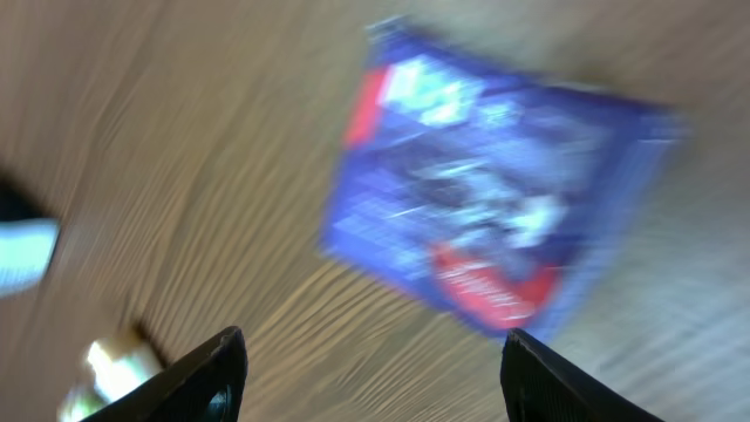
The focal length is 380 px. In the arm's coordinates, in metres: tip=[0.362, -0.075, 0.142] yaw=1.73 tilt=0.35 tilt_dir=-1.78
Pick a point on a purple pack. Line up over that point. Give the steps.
Purple pack: pixel (500, 163)
Where the gripper would land: (438, 225)
Offset right in the picture ≈ 0.026 m
Offset up in the picture ≈ 0.031 m
Picture right, in the arm's axes = (cos(yaw), sin(yaw)) = (cos(1.73), sin(1.73)) = (-0.159, 0.987)
Picture up, in the arm's axes = (-sin(yaw), cos(yaw)) = (-0.987, -0.159)
Move = offset right · picture right + offset up · picture up = 0.026 · (-0.159, 0.987) + 0.031 · (-0.987, -0.159) = (-0.035, 0.021) m
Target = tip + move = (0.362, -0.075) + (-0.035, 0.021) = (0.327, -0.054) m
Distance to move = √((-0.035)² + 0.021²) = 0.041 m
Lined up before moving (within 0.02 m)? 0.041 ≥ 0.02, so no
